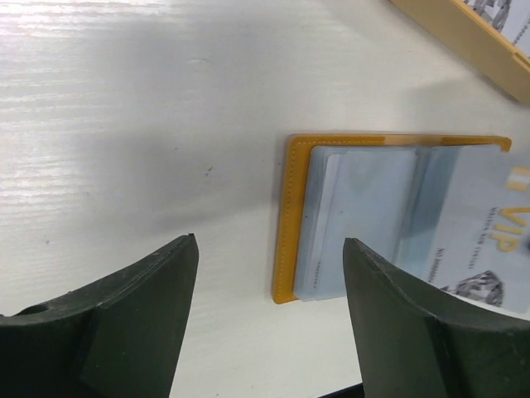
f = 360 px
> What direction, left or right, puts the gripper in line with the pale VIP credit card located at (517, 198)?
right
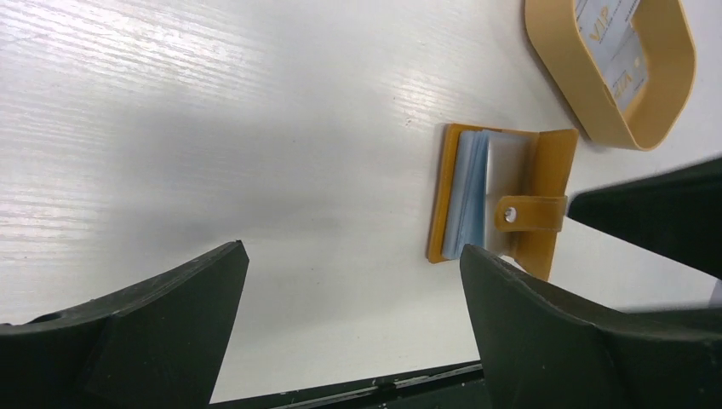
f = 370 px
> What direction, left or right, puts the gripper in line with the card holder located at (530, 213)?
right
